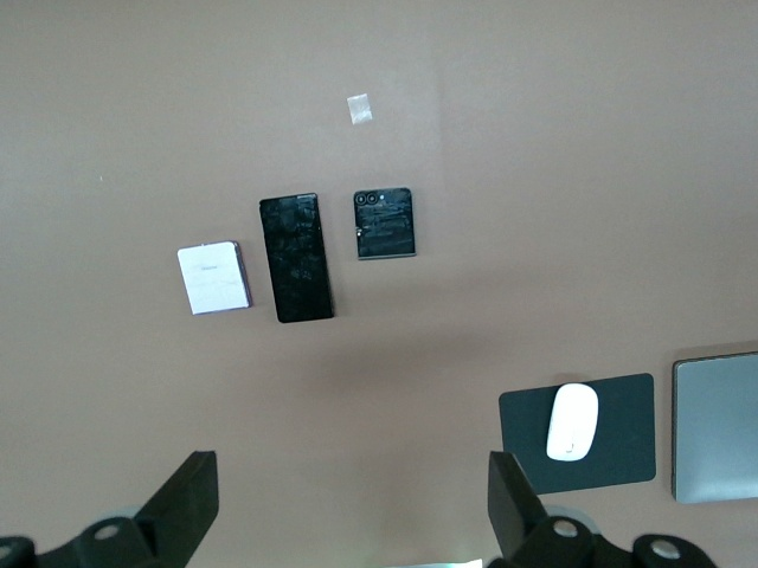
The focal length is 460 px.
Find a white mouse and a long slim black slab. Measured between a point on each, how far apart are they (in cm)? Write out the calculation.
White mouse: at (572, 423), depth ≈ 60.8 cm
Long slim black slab: at (296, 258), depth ≈ 57.3 cm
Offset across the image ≈ 42.0 cm
Depth offset = 60.8 - 57.3 = 3.5 cm
Straight-line distance = √(offset across the image² + depth offset²) = √(42.0² + 3.5²) = 42.1 cm
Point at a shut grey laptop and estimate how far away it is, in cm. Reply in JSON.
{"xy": [717, 426], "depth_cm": 61.9}
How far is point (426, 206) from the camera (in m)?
0.562
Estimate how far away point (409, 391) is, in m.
0.616
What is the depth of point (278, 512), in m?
0.659
